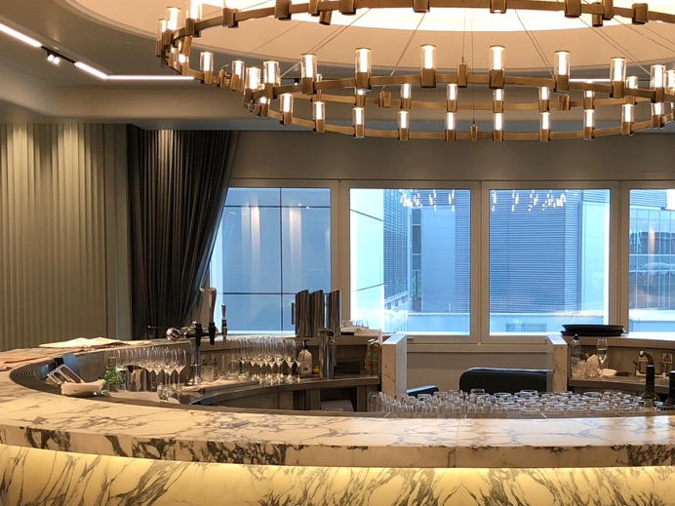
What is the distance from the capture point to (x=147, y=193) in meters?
10.4

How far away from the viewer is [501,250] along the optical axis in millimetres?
10519

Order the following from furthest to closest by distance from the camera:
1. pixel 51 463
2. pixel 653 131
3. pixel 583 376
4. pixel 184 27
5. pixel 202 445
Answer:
pixel 653 131 > pixel 583 376 > pixel 184 27 > pixel 51 463 > pixel 202 445

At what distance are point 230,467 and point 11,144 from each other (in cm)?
688

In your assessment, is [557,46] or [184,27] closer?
[184,27]

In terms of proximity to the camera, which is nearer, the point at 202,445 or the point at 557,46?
the point at 202,445

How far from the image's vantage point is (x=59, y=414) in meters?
3.80

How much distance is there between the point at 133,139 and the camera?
34.0ft

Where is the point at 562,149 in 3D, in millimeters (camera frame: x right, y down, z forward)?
(2203, -1017, 10344)

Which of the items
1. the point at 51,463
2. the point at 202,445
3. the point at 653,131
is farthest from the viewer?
the point at 653,131

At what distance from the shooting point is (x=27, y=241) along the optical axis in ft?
32.0

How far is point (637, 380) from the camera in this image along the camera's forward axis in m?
6.77

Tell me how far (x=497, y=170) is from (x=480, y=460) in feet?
25.3

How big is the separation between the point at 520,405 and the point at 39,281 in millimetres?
6555

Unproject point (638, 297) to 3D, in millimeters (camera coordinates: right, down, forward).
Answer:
(2989, 437, 10319)

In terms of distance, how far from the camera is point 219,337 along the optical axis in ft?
23.7

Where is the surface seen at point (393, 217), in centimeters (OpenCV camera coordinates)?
(57, -35, 1071)

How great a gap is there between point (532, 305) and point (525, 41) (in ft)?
11.7

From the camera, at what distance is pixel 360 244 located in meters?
10.7

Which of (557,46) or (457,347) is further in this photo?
(457,347)

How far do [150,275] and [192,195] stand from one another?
33.6 inches

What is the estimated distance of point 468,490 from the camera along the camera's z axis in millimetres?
3328

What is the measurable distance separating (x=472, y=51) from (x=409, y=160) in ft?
9.74
